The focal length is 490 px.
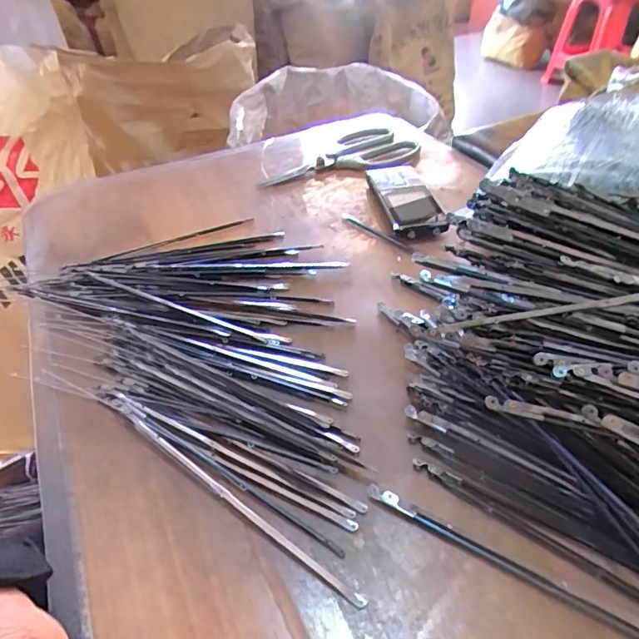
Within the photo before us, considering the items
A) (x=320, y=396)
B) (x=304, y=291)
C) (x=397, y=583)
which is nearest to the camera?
(x=397, y=583)

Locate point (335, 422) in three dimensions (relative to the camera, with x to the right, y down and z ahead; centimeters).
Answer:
(1.0, 6.4, 30.8)

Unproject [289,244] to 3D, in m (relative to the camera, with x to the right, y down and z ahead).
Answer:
(-0.028, -0.070, 0.459)

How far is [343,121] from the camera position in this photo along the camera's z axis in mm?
650

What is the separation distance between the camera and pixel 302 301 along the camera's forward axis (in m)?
0.395

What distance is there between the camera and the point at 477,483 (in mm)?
270

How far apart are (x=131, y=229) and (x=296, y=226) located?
0.164 m

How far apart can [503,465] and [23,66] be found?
36.17 inches

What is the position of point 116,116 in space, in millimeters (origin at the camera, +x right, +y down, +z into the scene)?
(-359, -361, 874)

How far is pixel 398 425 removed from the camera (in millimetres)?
303

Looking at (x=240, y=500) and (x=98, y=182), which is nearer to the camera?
(x=240, y=500)

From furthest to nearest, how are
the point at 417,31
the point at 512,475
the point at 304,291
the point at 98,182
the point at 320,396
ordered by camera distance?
the point at 417,31 → the point at 98,182 → the point at 304,291 → the point at 320,396 → the point at 512,475

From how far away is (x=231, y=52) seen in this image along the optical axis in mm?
862

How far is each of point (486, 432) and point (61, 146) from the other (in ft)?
2.758

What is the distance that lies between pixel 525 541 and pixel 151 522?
19.4 centimetres

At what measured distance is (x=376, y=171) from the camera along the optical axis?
54.0 cm

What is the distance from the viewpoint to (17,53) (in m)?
0.797

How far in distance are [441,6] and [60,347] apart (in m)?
1.968

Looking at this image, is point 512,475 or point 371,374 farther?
point 371,374

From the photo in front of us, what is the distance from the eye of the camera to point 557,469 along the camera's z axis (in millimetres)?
259

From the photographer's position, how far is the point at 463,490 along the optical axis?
0.268 metres

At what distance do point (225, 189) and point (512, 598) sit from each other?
18.75 inches

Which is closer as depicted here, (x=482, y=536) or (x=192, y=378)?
(x=482, y=536)
